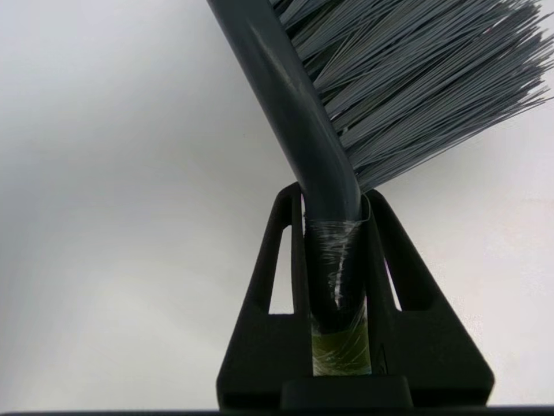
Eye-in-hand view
Prompt: depth from camera for the spot at pixel <201, 243>
Response: 22.7 cm or so.

Prompt: Estimate the distance from the camera to the spot at pixel <162, 99>.
Response: Roughly 23.4 cm.

Prompt: Range to the brush seen at <333, 173>?
Response: The brush seen at <333, 173> sits about 10.5 cm away.

Prompt: Now determine: the spot at pixel <281, 76> or the spot at pixel <130, 107>, which is farther from the camera?
Response: The spot at pixel <130, 107> is more distant.

